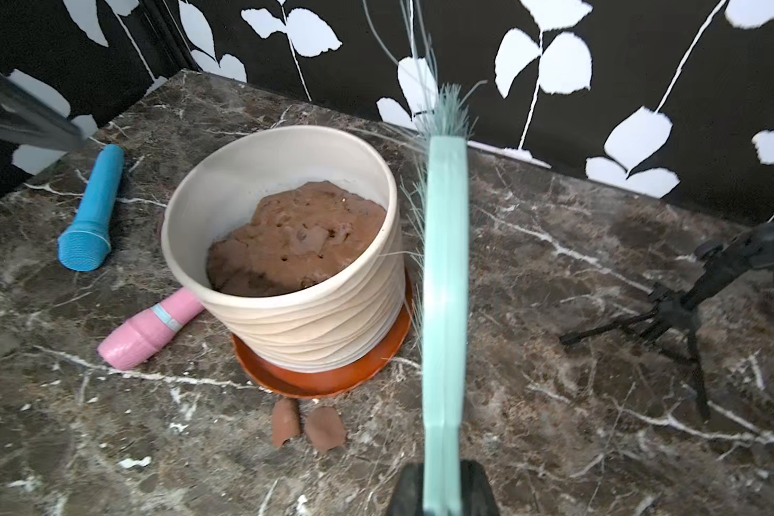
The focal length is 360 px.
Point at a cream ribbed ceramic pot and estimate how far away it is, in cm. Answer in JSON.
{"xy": [313, 328], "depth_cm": 29.8}
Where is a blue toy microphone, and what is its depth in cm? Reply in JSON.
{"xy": [84, 242], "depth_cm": 45.9}
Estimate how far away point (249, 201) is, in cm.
39.4
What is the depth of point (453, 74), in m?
0.574
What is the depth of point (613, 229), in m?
0.528
